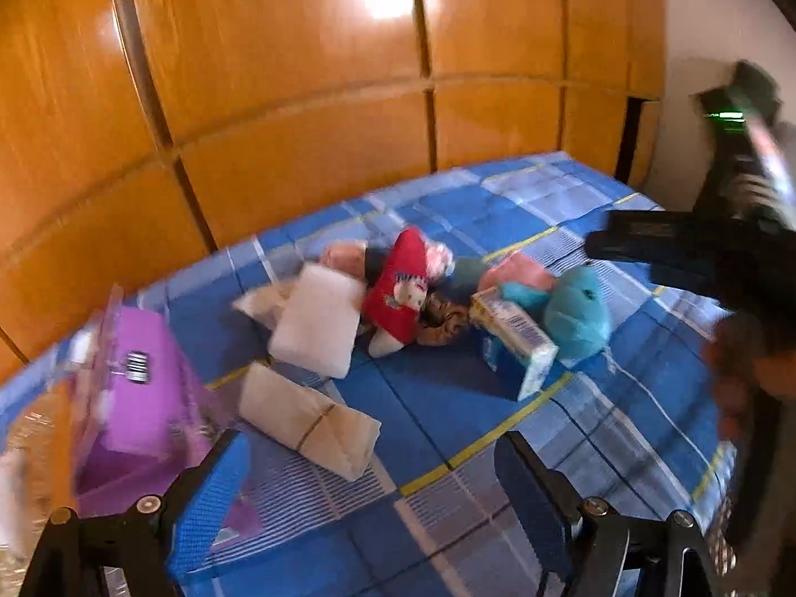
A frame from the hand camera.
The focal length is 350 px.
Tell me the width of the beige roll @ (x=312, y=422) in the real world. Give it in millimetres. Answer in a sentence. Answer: The width across the beige roll @ (x=312, y=422) works out to 45mm.
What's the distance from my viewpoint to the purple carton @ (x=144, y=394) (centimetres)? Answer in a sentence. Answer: In camera coordinates, the purple carton @ (x=144, y=394) has a depth of 12.8cm.
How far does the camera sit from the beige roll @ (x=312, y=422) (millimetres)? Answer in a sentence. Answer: The depth of the beige roll @ (x=312, y=422) is 228mm.
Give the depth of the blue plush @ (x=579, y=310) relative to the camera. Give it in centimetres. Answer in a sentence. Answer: From the lens, the blue plush @ (x=579, y=310) is about 21.1cm away.
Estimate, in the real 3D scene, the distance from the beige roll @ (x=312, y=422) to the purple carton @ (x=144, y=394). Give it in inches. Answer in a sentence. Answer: Measured point to point, the beige roll @ (x=312, y=422) and the purple carton @ (x=144, y=394) are 4.8in apart.
